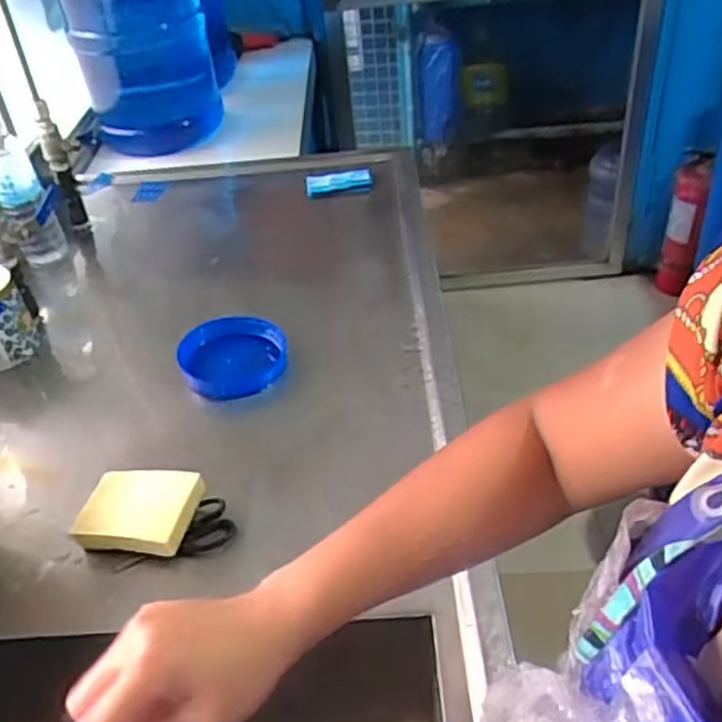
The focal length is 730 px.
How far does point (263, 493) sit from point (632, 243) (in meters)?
2.08

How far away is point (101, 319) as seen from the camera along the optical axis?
1.11 m

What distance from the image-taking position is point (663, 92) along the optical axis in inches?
81.92

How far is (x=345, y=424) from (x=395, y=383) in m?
0.08

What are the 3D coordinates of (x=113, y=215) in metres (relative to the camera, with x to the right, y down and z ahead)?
(-0.398, -0.234, 1.173)

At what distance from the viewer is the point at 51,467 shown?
2.488 ft

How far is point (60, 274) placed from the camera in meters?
1.07

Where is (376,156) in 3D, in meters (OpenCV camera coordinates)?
(0.027, -0.356, 1.271)

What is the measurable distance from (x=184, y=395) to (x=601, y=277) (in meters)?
2.00

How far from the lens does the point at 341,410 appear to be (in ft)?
2.58

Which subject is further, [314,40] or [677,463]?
[314,40]

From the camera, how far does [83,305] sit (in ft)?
3.60

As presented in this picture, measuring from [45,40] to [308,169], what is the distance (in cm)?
57.9

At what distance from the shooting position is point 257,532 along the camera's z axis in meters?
0.68

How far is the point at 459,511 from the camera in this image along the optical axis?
44.2cm

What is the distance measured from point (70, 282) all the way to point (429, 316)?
55.4cm

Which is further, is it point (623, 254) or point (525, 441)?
point (623, 254)

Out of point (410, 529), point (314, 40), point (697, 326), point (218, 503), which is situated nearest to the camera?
point (697, 326)

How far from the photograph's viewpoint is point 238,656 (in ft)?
1.26

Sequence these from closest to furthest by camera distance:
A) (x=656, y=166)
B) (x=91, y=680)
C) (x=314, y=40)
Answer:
(x=91, y=680) → (x=314, y=40) → (x=656, y=166)

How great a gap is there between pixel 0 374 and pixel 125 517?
331 millimetres

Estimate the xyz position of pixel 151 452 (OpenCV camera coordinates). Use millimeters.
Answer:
(-223, 97, 777)

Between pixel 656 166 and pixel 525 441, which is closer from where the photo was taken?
pixel 525 441
